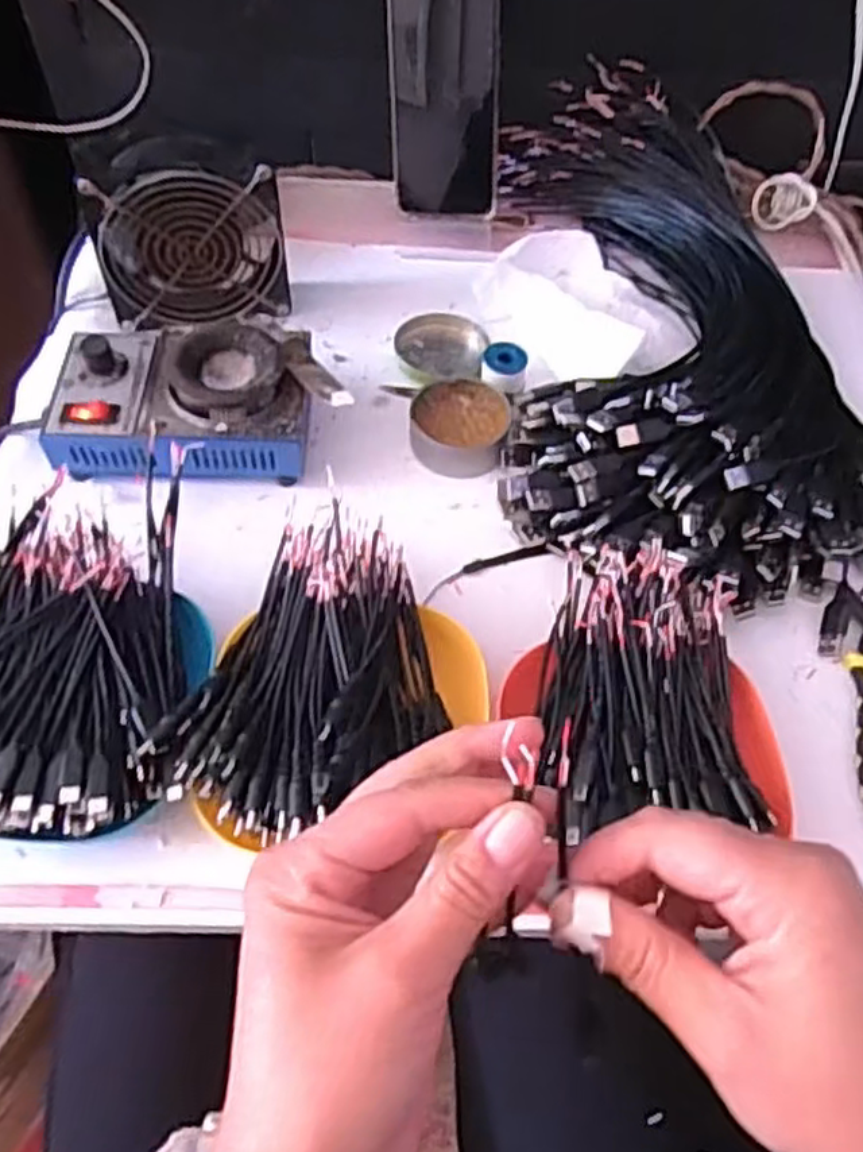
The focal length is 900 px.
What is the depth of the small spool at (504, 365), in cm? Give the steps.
Edges: (506, 341), (506, 393)
Real size ≈ 3.5 cm
Size in the image = 393 - 341 = 52 px
Distance from the camera = focal length × real size / size in the image = 900 × 3.5 / 52 = 60.6 cm
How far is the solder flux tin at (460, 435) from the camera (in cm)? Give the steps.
Edges: (408, 426), (510, 426)
Real size ≈ 6.6 cm
Size in the image = 510 - 408 = 102 px
Distance from the camera = focal length × real size / size in the image = 900 × 6.6 / 102 = 58.2 cm
